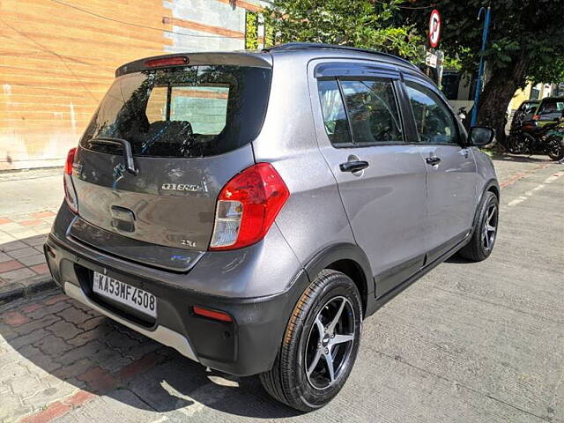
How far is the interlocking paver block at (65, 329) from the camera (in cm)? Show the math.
Opposite edges: (49, 327), (80, 333)
True size ≈ 21.4 cm
Size in pixels = sqrt((80 - 49)^2 + (333 - 327)^2) = 32 px
Focal length ≈ 460 px
Distance from the camera = focal length * true size / size in pixels = 460 * 21.4 / 32 = 307.6 cm
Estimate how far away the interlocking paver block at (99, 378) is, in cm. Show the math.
Opposite edges: (84, 379), (116, 379)
True size ≈ 18.1 cm
Size in pixels = 116 - 84 = 32 px
Distance from the camera = focal length * true size / size in pixels = 460 * 18.1 / 32 = 260.2 cm
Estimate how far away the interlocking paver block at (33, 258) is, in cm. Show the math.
Opposite edges: (17, 259), (44, 255)
True size ≈ 24.3 cm
Size in pixels = sqrt((44 - 17)^2 + (259 - 255)^2) = 27 px
Distance from the camera = focal length * true size / size in pixels = 460 * 24.3 / 27 = 414.0 cm
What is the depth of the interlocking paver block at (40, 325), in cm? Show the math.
Opposite edges: (18, 326), (59, 319)
True size ≈ 28.8 cm
Size in pixels = sqrt((59 - 18)^2 + (326 - 319)^2) = 42 px
Distance from the camera = focal length * true size / size in pixels = 460 * 28.8 / 42 = 315.4 cm
